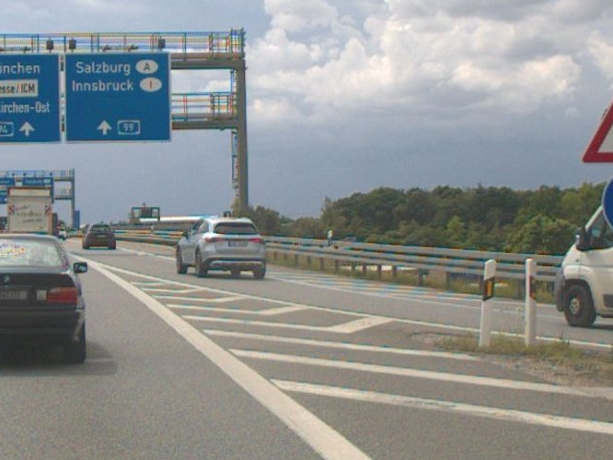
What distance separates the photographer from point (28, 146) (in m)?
75.0

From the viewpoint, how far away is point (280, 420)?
39.5ft

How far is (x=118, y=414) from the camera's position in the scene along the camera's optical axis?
40.4 feet

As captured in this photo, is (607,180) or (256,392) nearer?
(256,392)

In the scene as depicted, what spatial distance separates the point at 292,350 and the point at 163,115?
58645 mm

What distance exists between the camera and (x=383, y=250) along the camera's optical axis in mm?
45698

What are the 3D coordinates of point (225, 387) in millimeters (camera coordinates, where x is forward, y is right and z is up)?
(14437, -758, -1394)

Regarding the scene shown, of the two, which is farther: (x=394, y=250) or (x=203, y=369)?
(x=394, y=250)

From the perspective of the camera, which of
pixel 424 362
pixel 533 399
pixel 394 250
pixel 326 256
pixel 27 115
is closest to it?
pixel 533 399

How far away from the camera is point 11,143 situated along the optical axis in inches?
2948

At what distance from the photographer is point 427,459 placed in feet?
33.6

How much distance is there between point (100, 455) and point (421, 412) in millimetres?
3350

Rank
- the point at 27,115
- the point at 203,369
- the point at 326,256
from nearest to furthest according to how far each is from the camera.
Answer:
the point at 203,369
the point at 326,256
the point at 27,115

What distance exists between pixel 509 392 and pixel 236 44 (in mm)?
65405

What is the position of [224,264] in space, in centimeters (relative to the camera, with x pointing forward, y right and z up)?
(4170, -220, -88)

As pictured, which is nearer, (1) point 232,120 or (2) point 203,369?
(2) point 203,369

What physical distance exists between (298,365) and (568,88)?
4029 mm

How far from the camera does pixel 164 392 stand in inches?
549

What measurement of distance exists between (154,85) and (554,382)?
205 feet

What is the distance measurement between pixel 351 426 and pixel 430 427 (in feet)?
1.89

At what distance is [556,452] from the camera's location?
1060 centimetres

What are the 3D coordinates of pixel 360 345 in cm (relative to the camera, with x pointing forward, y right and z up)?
(1933, 65, -136)

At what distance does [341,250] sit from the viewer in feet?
160
